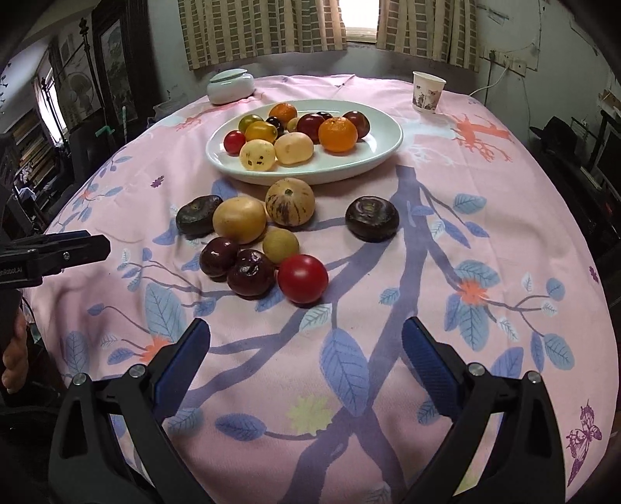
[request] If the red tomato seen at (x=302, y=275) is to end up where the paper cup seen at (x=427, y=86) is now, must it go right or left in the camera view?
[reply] Right
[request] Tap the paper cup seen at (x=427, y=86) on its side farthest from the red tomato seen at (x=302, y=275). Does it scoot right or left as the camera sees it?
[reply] Left
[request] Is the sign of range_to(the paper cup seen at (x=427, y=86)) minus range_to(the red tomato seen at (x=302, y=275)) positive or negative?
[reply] Positive
